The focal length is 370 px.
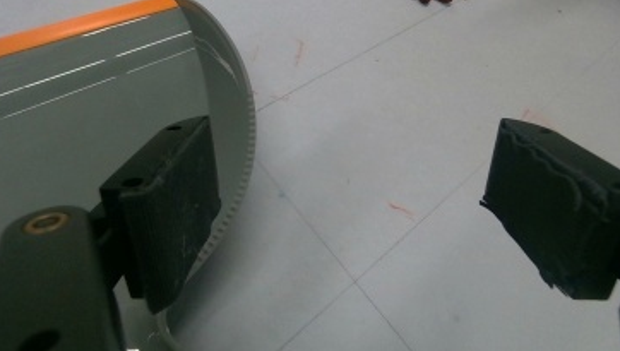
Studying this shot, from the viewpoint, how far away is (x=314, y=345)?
0.476 ft

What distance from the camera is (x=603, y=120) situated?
0.22 m

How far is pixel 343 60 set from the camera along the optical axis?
0.21 metres

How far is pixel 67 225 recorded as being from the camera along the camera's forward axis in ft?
0.23

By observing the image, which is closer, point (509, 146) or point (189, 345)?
point (509, 146)

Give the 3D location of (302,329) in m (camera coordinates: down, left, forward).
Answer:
(0.061, 0.003, 0.147)

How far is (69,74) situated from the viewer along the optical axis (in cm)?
17.7

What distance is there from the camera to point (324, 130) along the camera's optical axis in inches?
7.36

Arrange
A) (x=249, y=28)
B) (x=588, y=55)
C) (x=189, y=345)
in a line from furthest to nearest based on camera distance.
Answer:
(x=588, y=55) → (x=249, y=28) → (x=189, y=345)

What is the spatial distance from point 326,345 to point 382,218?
60 millimetres

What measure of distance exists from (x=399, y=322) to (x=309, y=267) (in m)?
0.04

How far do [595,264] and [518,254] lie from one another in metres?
0.11

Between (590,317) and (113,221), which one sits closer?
(113,221)

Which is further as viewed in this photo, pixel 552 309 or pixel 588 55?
pixel 588 55

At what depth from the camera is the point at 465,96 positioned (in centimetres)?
21.2

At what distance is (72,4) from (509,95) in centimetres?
24.6

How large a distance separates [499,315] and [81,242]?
165mm

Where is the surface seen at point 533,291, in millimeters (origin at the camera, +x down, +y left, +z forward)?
(55, -106, 169)

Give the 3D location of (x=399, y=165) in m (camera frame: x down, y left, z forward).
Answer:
(-0.005, -0.046, 0.186)

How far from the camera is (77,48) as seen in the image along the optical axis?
0.602ft

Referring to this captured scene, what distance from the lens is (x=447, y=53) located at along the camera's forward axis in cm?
22.5

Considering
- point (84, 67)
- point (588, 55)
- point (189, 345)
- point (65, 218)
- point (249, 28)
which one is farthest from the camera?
point (588, 55)

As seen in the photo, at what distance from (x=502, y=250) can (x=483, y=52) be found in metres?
0.13
